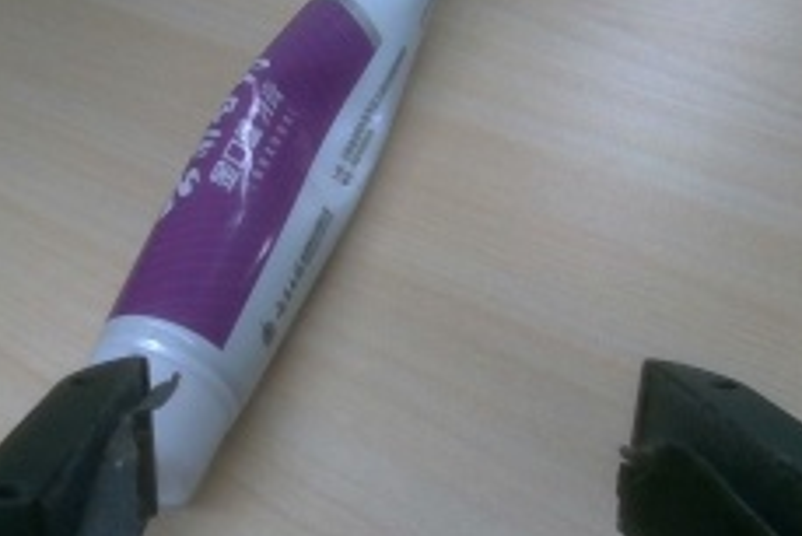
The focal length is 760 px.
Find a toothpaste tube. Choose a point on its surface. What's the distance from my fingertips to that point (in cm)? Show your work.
Where the fingertips would meet: pixel (380, 412), depth ≈ 11.2 cm
Toothpaste tube: pixel (278, 169), depth ≈ 16.1 cm
Ahead = object depth - fingertip depth = 16.1 - 11.2 = 4.9 cm
Right of the fingertips ≈ -1.8 cm
Down from the fingertips ≈ -4.8 cm
Straight-line distance = √(ahead² + right² + down²) = √(4.9² + (-1.8)² + (-4.8)²) = 7.1 cm
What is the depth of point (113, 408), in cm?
8.4
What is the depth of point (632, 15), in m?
0.227
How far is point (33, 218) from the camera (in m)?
0.193
